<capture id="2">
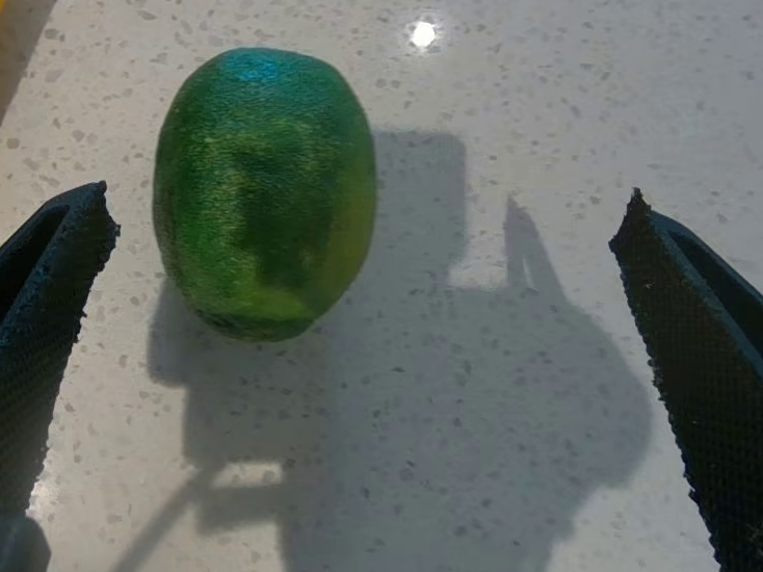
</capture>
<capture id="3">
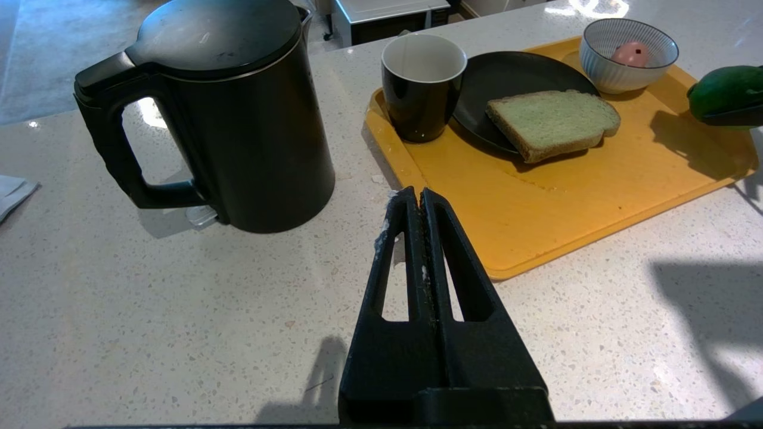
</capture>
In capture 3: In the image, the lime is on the right.
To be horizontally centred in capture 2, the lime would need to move right.
